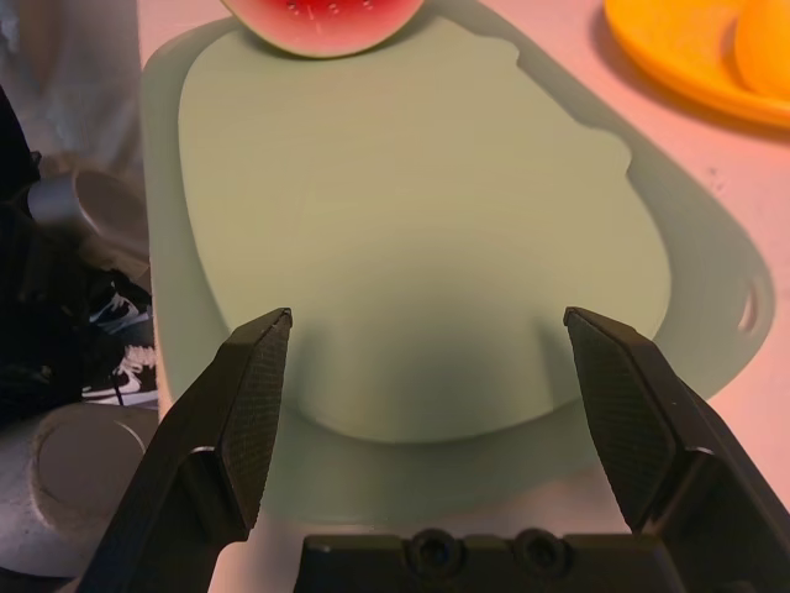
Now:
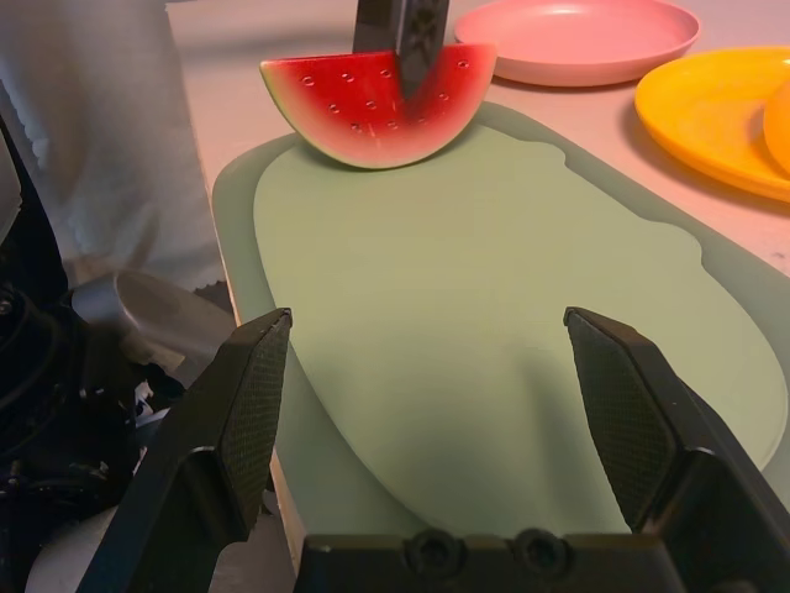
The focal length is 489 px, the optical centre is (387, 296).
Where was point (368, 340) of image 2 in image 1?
[271, 236]
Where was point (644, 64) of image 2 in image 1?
out of view
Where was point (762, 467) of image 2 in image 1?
hidden
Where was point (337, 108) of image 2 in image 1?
out of view
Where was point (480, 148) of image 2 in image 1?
[434, 45]
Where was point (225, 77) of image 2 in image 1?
out of view
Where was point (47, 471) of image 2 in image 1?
out of view
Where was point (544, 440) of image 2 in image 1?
[429, 345]
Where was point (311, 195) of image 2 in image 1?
[244, 86]
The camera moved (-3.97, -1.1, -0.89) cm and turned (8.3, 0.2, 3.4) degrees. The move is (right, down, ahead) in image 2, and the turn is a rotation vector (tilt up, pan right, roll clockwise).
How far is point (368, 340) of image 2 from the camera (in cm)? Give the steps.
Same point in image 1: (271, 236)
Lens distortion: small
Corrected for the turn = (271, 236) rotated by (-8.3, -0.2, -3.4) degrees = (269, 314)
Shift in x = 269 - 368 = -99 px
Pixels from centre = 269 - 387 = -118 px
Depth = (focal length * move right - pixels from centre * move ahead) / shift = (489 * (-3.97) - (-118) * (-0.89)) / (-99) = (-1941.33 - 105.02) / (-99) = -2046.35 / (-99) = 20.7 cm
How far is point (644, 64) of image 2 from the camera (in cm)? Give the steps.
Same point in image 1: out of view, so can't triangulate
Depth by eye: about 33.8 cm
